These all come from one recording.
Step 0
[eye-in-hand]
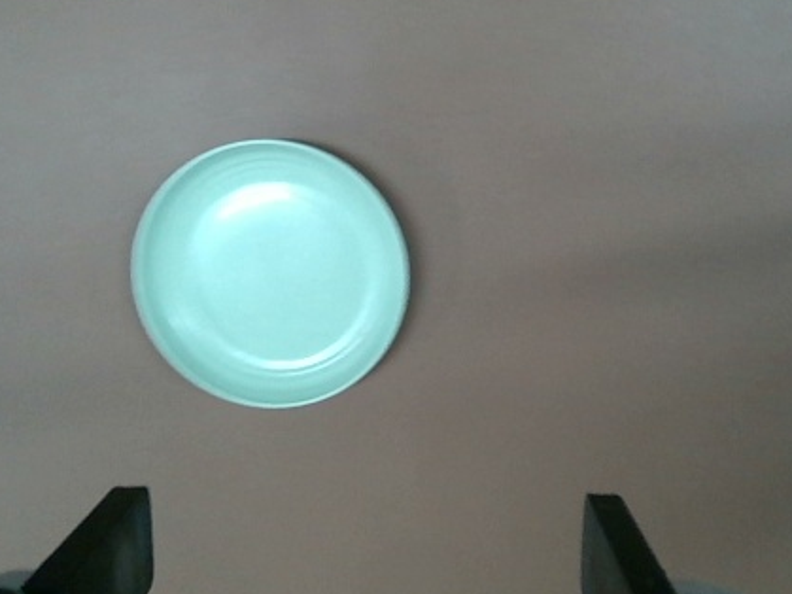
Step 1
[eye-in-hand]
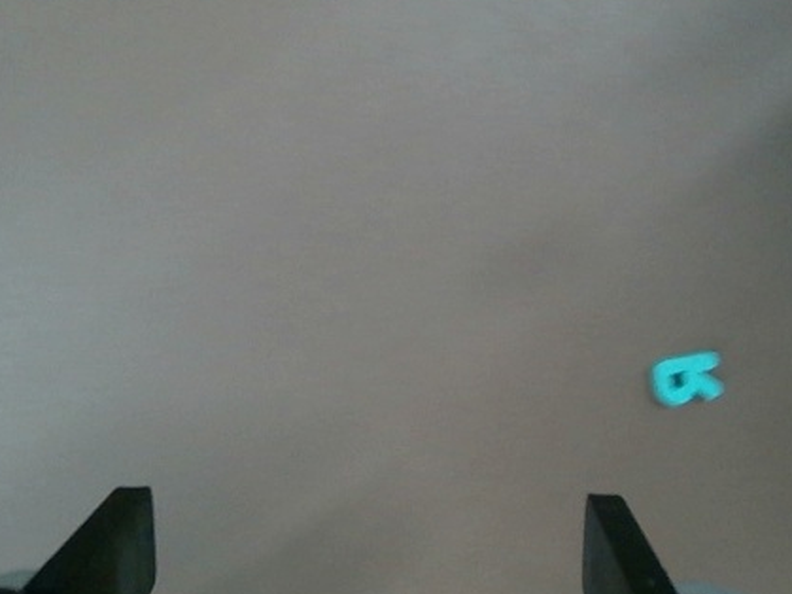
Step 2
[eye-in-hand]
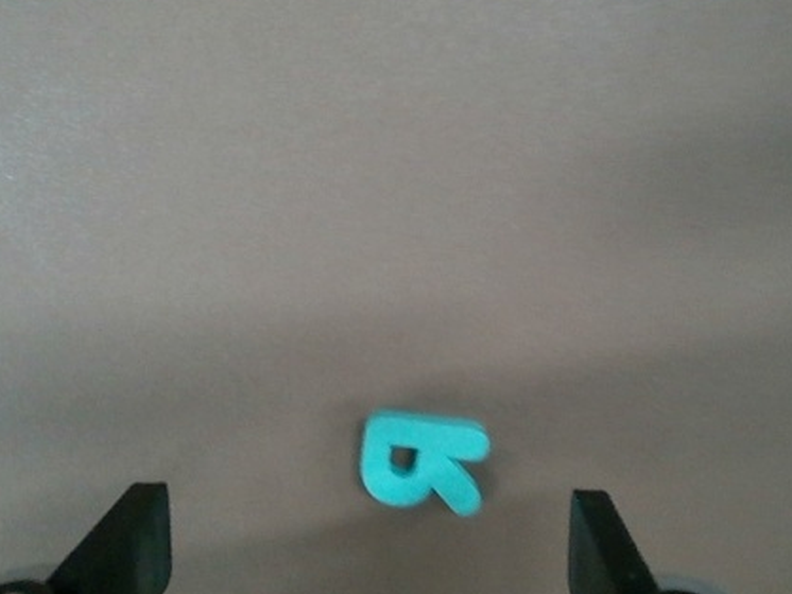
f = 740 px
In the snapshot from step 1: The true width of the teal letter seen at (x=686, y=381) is 3.6 centimeters.
